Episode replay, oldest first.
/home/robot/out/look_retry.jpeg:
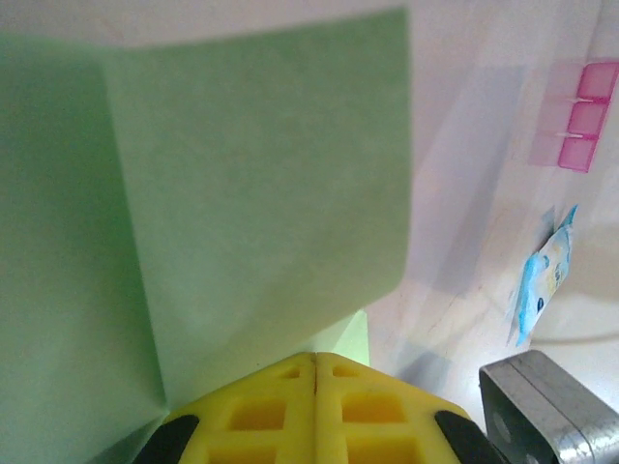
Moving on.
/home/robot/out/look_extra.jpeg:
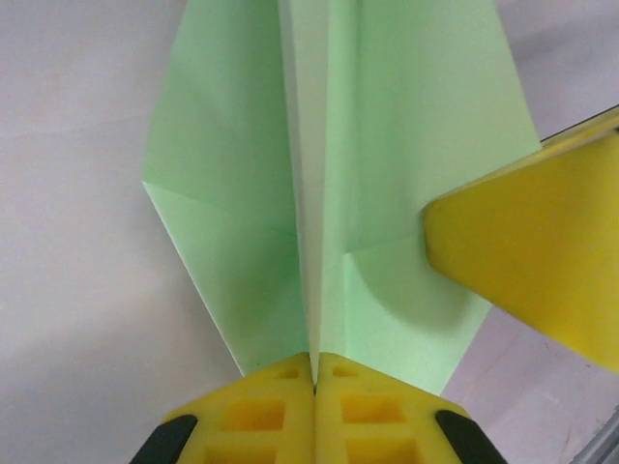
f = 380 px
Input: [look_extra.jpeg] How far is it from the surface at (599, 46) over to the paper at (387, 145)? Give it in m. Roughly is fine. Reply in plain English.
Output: The straight-line distance between the surface at (599, 46) and the paper at (387, 145) is 0.12 m.
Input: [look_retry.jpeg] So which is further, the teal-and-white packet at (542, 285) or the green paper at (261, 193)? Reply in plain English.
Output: Ranking the teal-and-white packet at (542, 285) and the green paper at (261, 193) by depth, the farther comes out as the teal-and-white packet.
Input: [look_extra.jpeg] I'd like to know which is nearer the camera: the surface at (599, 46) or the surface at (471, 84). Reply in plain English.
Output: Of the surface at (471, 84) and the surface at (599, 46), the one nearer the lens is the surface at (471, 84).
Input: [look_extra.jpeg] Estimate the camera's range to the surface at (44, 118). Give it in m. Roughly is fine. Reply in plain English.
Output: The range from the camera to the surface at (44, 118) is 0.07 m.
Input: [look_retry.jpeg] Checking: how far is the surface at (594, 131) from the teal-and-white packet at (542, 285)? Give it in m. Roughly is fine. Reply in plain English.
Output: From the surface at (594, 131) to the teal-and-white packet at (542, 285) it is 0.15 m.
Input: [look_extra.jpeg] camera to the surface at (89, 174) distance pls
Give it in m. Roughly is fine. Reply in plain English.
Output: The surface at (89, 174) is at a depth of 0.08 m.
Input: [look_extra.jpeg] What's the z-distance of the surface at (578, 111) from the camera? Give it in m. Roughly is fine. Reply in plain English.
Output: Measured from the camera, the surface at (578, 111) is 0.16 m away.
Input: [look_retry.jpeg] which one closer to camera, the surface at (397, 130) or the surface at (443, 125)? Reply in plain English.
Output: Of the surface at (443, 125) and the surface at (397, 130), the one nearer the lens is the surface at (397, 130).
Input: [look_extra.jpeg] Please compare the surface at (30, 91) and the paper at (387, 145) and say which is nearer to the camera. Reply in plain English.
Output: Weighing the surface at (30, 91) against the paper at (387, 145) for camera distance, the nearer is the surface at (30, 91).
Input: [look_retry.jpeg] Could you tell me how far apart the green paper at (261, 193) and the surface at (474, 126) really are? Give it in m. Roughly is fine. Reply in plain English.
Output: The green paper at (261, 193) and the surface at (474, 126) are 0.11 m apart.
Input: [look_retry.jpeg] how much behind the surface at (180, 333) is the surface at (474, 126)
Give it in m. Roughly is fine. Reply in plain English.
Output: The offset in depth of the surface at (474, 126) relative to the surface at (180, 333) is 0.08 m.
